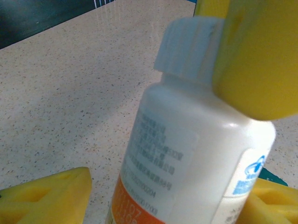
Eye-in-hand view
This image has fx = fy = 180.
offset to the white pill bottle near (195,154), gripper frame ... Right: 0 inches / up: 2 inches / back: 1 inch
